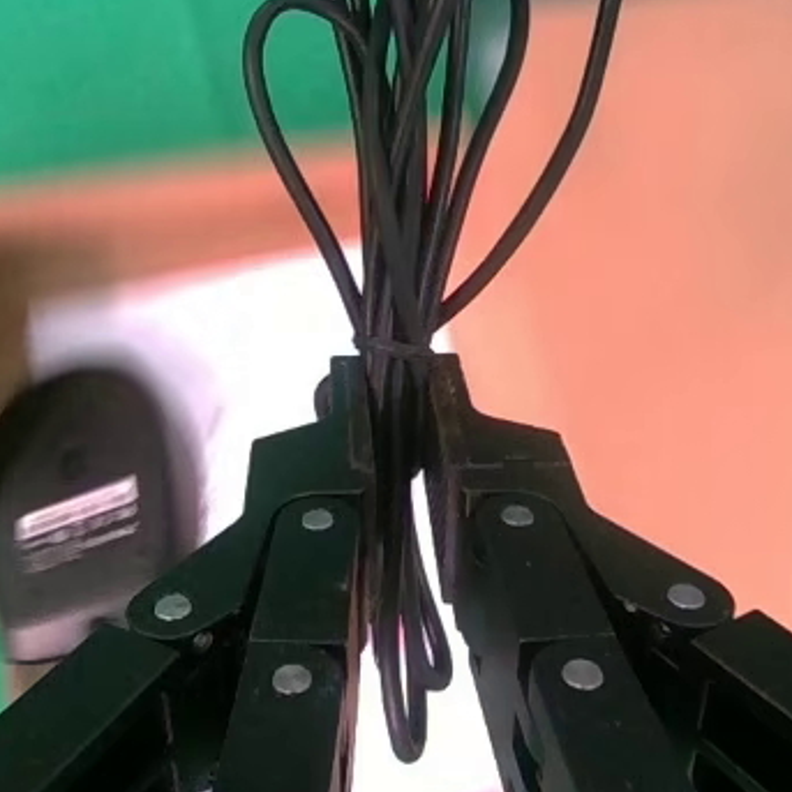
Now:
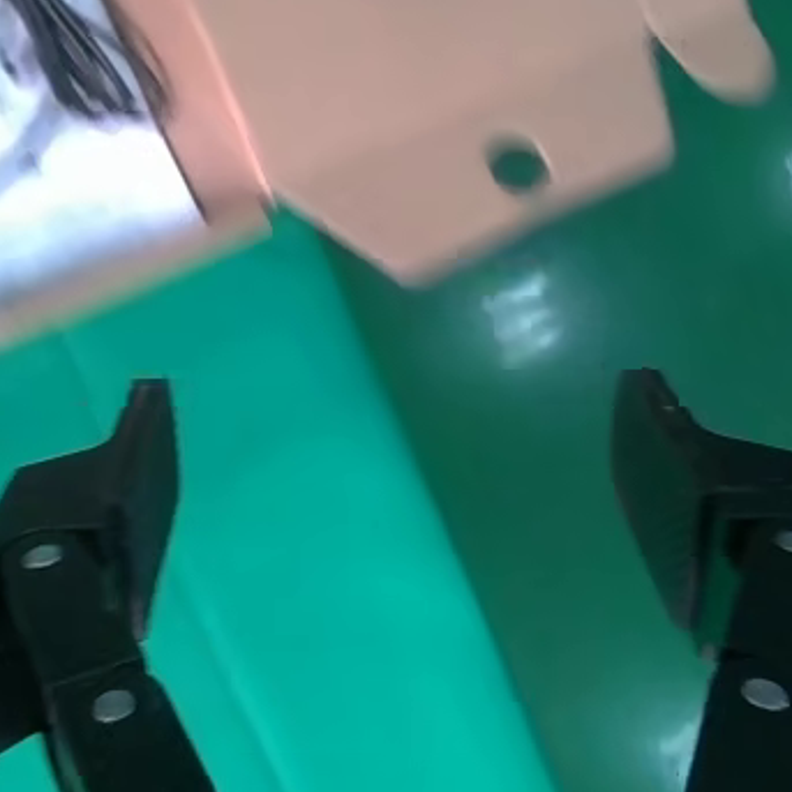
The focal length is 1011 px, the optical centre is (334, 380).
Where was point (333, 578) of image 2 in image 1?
out of view
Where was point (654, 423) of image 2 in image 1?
on the gripper
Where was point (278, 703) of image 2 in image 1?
out of view
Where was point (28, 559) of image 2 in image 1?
on the gripper
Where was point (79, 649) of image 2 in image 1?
on the gripper
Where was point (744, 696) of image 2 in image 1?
on the gripper
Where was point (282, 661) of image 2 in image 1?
out of view
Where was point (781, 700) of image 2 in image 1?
on the gripper
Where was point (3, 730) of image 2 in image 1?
on the gripper
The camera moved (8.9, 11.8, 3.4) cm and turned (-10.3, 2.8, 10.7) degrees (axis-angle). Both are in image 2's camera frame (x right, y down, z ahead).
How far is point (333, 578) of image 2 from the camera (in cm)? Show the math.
Same point in image 1: out of view, so can't triangulate
Depth by eye ~ 35.1 cm
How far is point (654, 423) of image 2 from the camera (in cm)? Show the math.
Same point in image 1: it moves with the camera, so can't triangulate
Depth by eye ~ 14.1 cm
